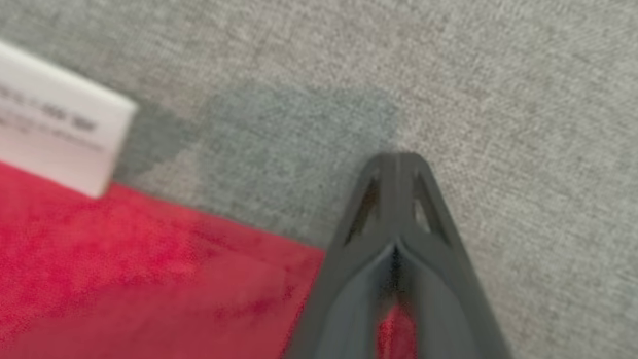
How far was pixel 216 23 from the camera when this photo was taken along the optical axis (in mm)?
88

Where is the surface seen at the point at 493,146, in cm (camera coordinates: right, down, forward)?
(3.4, -0.6, 9.6)

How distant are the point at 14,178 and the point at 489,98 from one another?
0.082 metres

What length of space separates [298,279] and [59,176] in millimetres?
42

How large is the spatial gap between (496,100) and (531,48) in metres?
0.013

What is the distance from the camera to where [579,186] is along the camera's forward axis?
0.323 feet

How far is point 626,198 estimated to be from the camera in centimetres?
10.0

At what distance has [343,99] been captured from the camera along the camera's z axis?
0.301 feet

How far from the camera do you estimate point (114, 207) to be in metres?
0.087

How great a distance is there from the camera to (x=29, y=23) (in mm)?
86

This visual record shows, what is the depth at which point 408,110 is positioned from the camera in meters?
0.093

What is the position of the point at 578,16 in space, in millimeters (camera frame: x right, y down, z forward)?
(53, -33, 96)

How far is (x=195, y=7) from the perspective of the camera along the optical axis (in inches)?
3.46

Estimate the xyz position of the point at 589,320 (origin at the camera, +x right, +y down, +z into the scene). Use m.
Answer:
(0.055, 0.029, 0.102)

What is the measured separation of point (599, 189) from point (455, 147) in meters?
0.032

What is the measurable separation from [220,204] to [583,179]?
71 mm

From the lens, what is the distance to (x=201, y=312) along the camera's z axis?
0.090m

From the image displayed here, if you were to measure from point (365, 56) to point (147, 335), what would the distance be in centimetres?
6.0

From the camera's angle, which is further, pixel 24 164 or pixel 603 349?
pixel 603 349
